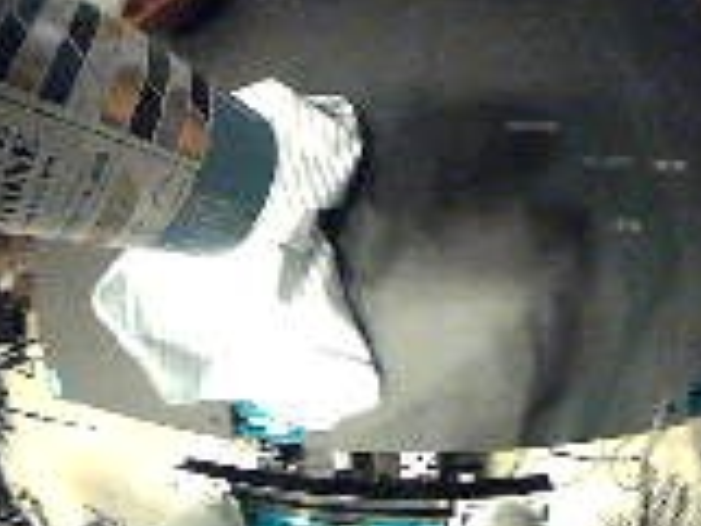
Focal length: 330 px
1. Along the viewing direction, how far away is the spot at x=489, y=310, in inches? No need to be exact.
11 in.
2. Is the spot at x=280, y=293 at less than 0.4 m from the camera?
Yes.
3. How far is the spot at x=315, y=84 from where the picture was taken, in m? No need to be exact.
0.36 m.
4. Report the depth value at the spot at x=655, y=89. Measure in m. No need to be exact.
0.23 m.
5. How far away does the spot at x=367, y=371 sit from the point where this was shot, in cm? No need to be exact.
29 cm.
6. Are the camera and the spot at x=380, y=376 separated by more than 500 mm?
No.
